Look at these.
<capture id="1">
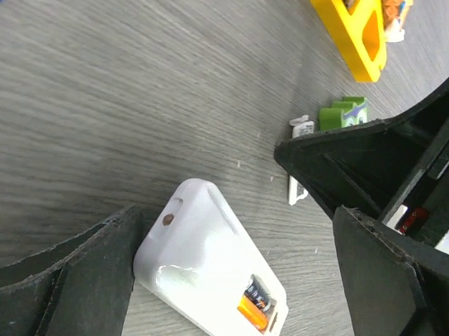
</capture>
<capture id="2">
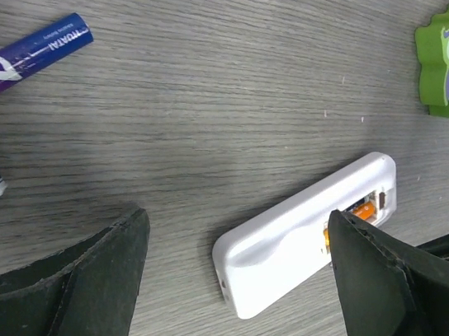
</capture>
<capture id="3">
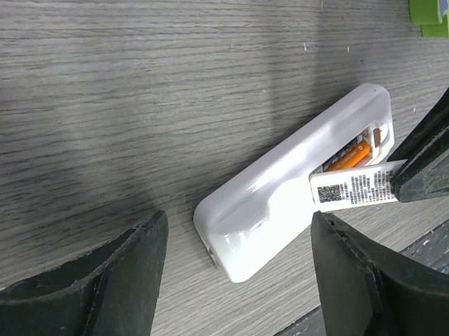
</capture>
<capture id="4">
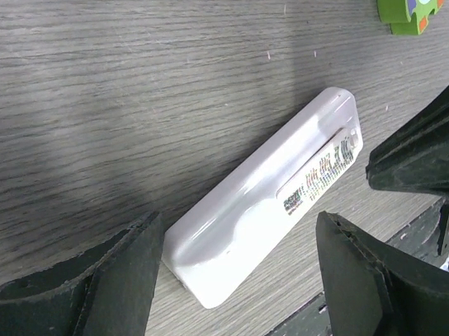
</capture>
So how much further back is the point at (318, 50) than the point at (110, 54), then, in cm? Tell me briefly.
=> Close to 6.4 cm.
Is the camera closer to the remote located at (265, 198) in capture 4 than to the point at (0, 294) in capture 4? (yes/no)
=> No
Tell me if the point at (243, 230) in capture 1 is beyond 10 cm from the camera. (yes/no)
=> Yes
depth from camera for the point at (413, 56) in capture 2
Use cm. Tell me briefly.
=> 23.2 cm, roughly.
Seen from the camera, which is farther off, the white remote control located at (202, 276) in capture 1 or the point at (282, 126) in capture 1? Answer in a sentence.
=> I'd go with the point at (282, 126) in capture 1.
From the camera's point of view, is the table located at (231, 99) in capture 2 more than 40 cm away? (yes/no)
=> No
